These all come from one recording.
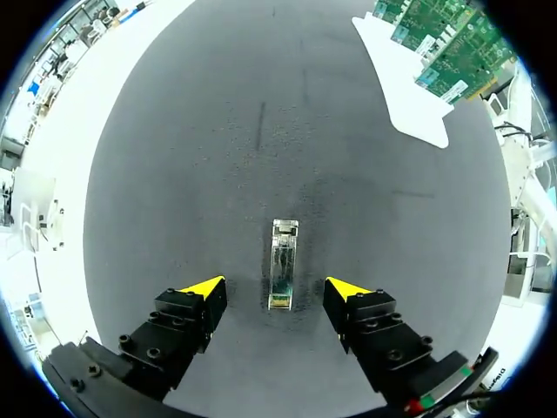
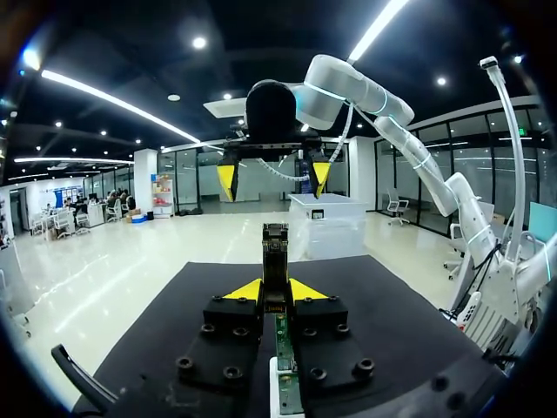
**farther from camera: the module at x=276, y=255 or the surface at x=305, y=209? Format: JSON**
{"estimate": "surface at x=305, y=209"}

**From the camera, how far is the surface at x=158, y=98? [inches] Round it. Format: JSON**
{"estimate_in": 92}

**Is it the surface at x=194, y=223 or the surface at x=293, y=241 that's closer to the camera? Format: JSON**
{"estimate": "surface at x=293, y=241"}

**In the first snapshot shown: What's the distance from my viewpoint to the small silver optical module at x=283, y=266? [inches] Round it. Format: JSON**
{"estimate_in": 4}

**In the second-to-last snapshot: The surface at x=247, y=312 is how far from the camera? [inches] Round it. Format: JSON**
{"estimate_in": 4}

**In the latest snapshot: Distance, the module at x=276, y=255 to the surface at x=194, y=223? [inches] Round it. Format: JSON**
{"estimate_in": 191}

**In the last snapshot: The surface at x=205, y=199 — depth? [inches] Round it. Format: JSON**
{"estimate_in": 214}

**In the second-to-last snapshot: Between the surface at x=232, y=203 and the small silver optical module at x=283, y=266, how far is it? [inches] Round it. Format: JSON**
{"estimate_in": 2}

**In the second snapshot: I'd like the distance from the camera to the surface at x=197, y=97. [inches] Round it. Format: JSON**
{"estimate_in": 105}

